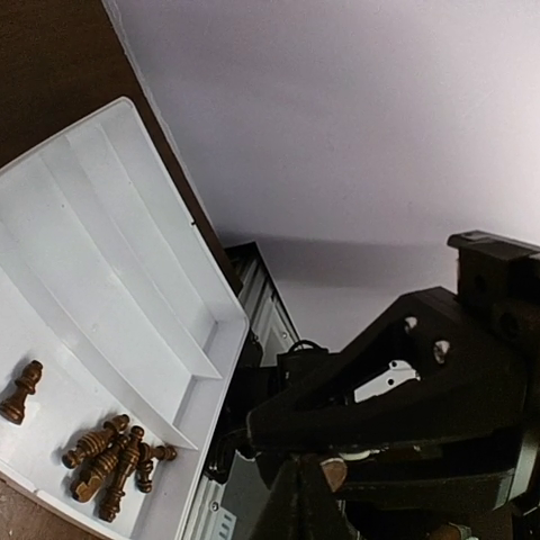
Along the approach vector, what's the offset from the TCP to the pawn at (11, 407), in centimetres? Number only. 5.9
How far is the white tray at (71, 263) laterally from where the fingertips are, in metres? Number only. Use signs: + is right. -0.171
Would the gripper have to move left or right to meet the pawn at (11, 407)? left
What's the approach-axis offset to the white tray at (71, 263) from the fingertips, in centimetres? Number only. 16.5
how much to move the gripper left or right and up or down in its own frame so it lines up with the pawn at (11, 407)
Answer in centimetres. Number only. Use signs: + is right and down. -16.8, 5.0
